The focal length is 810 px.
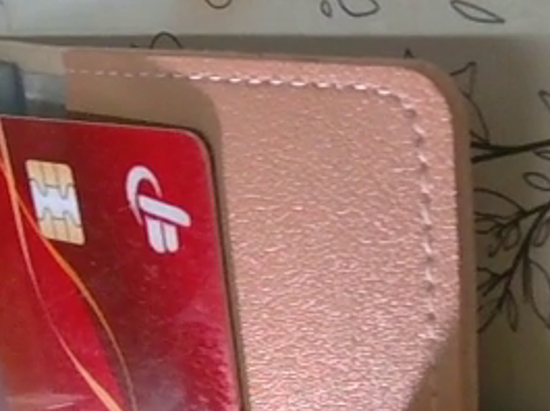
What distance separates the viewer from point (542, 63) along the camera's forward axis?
0.077 metres

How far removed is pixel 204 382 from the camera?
4.06 inches

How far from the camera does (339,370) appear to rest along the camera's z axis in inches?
3.48

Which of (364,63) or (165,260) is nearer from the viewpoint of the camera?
(364,63)

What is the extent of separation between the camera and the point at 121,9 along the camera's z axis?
0.112m

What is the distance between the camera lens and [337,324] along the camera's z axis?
8.7cm

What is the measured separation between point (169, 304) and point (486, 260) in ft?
0.132

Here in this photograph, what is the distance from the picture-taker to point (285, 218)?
87 mm

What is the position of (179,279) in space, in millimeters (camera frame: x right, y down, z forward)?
(-12, 9, 100)

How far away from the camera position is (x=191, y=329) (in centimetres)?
10.2

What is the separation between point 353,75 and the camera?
7.8 centimetres

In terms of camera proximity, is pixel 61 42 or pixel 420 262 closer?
pixel 420 262

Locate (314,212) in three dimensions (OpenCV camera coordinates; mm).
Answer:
(4, 1, 84)

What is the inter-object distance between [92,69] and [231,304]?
0.035 meters

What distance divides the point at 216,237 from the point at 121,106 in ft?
0.070

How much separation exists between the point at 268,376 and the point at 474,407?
0.085 ft

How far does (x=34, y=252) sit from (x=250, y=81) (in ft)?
0.160

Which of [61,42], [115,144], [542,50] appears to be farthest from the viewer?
[61,42]

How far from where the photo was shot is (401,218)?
7.8 cm

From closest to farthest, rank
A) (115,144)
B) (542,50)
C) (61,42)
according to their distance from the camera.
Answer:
(542,50)
(115,144)
(61,42)

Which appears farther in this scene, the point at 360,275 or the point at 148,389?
the point at 148,389

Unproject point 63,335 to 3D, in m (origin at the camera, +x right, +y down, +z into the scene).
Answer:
(-0.031, 0.019, 0.120)

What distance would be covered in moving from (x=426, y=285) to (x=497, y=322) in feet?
0.048
